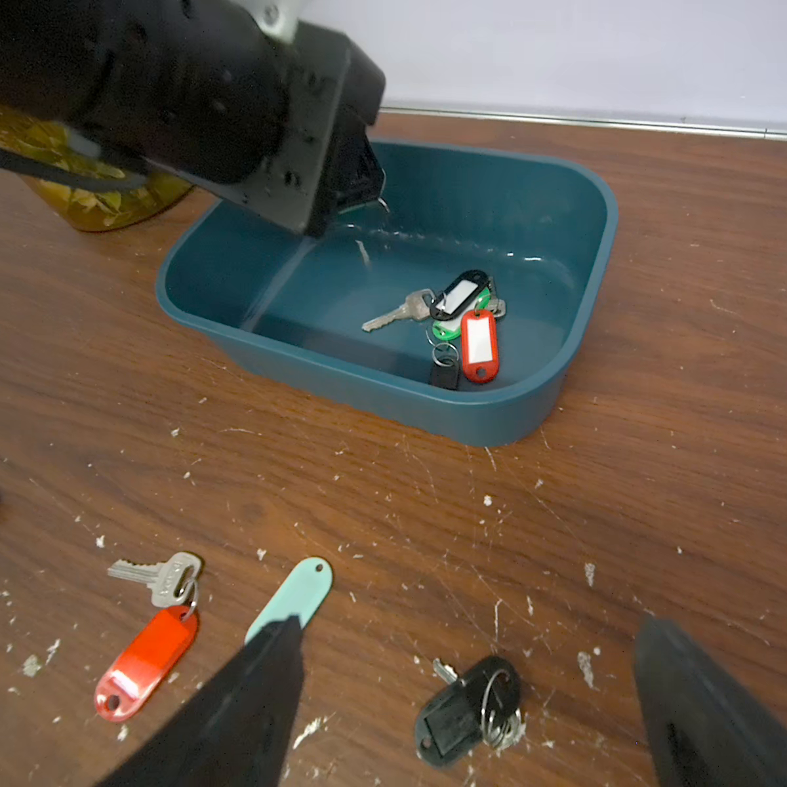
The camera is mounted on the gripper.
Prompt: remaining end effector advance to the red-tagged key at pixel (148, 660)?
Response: 7.2 cm

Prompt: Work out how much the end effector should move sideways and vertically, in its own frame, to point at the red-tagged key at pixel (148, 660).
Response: 14.4 cm to the left, 11.3 cm down

